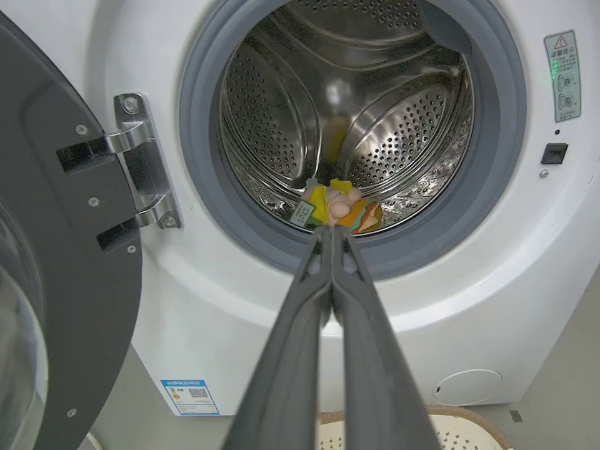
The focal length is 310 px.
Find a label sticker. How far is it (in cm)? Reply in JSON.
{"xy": [560, 42], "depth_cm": 25.6}
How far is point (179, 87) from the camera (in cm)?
27.3
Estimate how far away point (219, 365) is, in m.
0.443
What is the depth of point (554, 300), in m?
0.389
